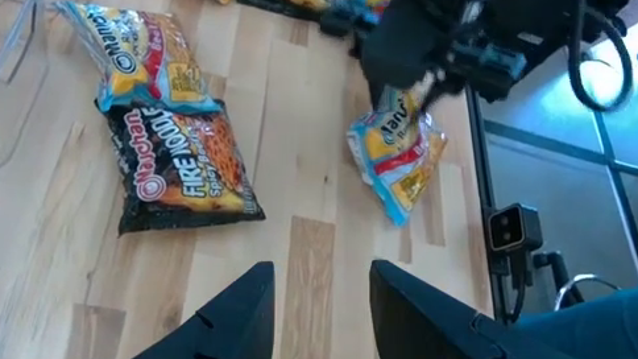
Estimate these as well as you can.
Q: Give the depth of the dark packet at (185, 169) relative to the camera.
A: Roughly 34.6 cm.
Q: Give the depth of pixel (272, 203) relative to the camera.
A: Roughly 42.2 cm.
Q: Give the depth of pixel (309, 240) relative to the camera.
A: Roughly 41.9 cm.
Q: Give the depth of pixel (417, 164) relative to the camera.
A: Roughly 46.1 cm.
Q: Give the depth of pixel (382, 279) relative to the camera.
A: Roughly 9.4 cm.
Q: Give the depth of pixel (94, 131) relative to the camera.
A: Roughly 38.4 cm.
